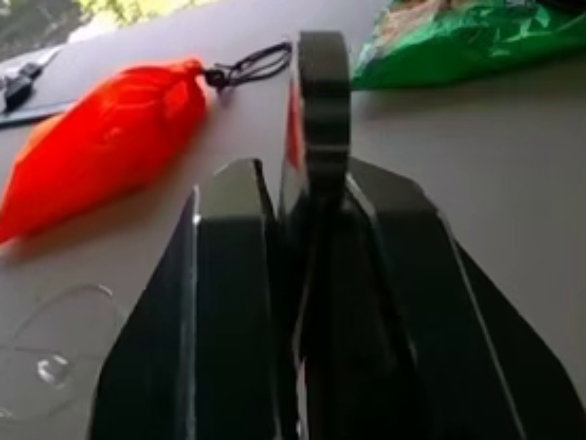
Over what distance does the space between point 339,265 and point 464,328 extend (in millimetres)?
12

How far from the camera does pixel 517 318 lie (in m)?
0.073

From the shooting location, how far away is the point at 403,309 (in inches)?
2.73

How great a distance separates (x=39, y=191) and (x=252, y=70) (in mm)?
192

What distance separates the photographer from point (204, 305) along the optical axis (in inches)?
2.77

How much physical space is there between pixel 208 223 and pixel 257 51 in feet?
1.990

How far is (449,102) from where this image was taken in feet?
1.707

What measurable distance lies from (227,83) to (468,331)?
1.983 ft

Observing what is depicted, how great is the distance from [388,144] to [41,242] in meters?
0.288

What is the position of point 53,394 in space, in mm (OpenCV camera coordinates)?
(-145, 107, 515)

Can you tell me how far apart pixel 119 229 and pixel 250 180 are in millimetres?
528

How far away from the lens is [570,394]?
0.225ft

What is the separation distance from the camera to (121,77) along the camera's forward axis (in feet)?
2.099

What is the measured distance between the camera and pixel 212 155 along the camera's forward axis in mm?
608

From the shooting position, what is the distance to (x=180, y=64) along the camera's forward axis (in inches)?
25.45

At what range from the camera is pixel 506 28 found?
491 millimetres

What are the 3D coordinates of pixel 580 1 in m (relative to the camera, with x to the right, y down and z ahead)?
(0.161, -0.122, 0.476)

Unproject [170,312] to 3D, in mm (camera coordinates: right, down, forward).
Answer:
(-10, 8, 73)

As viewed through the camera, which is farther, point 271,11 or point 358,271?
point 271,11
